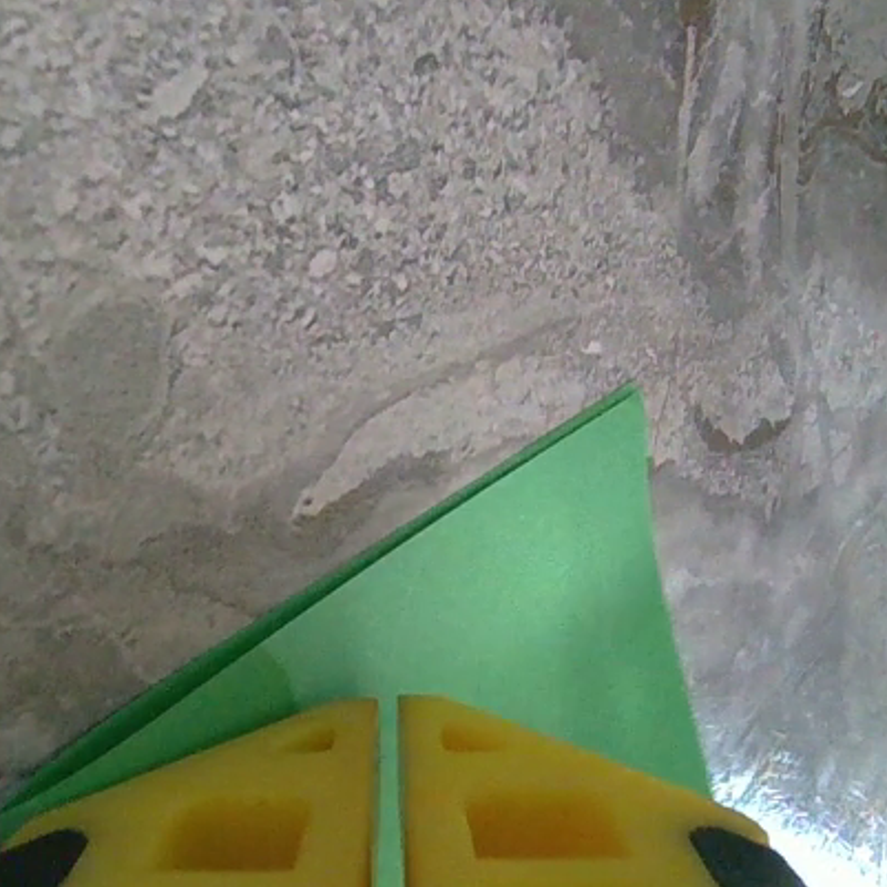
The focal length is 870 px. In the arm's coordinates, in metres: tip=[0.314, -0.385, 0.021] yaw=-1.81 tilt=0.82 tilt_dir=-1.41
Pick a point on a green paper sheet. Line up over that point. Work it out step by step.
Green paper sheet: pixel (509, 604)
Where the gripper would land: (356, 731)
Gap right in the image ≈ 0.027 m
Gap up in the image ≈ 0.008 m
Image right, in the arm's axes = (cos(yaw), sin(yaw)) = (cos(-1.81), sin(-1.81)) = (-0.237, -0.972)
Image up, in the arm's axes = (-sin(yaw), cos(yaw)) = (0.972, -0.237)
Move = gap right · image right + gap up · image up = 0.027 · (-0.237, -0.972) + 0.008 · (0.972, -0.237) = (0.001, -0.028) m
Target = tip + move = (0.314, -0.385) + (0.001, -0.028) = (0.315, -0.413) m
Distance to move = √(0.001² + (-0.028)²) = 0.028 m
Already lined up (within 0.02 m)? 0.028 ≥ 0.02, so no
